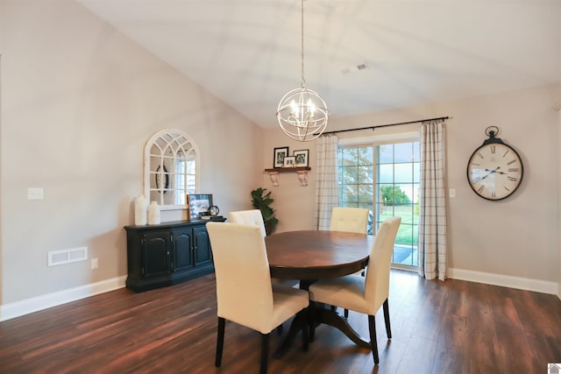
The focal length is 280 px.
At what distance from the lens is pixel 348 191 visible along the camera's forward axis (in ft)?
15.8

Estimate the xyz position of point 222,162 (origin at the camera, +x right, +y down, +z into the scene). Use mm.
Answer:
(-997, -420, 4828)

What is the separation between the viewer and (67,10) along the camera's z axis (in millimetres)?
3062

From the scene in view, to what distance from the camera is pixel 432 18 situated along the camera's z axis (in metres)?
2.61

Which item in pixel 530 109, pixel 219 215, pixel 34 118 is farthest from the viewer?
pixel 219 215

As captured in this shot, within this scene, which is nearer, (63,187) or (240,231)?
(240,231)

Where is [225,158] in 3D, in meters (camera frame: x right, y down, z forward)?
(-0.95, -0.50, 4.90)

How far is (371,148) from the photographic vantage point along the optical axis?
4617 millimetres

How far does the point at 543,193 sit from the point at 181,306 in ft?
14.1

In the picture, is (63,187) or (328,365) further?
(63,187)

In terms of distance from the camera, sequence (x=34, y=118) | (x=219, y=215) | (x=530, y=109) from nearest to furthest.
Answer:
(x=34, y=118), (x=530, y=109), (x=219, y=215)

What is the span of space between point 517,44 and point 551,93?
3.35 ft

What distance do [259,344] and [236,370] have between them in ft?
1.16

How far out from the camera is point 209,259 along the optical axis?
4.10 metres

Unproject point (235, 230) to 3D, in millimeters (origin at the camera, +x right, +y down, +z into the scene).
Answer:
(-274, 266, 1717)

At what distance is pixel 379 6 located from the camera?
2.56m

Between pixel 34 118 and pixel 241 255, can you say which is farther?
pixel 34 118

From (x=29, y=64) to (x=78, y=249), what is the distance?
6.42 feet

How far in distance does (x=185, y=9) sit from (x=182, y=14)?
0.10 meters

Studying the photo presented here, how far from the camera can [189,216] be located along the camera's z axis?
4207 mm

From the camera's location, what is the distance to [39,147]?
9.41 feet

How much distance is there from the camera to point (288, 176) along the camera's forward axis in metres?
5.34

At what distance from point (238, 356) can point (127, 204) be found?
2.45 m
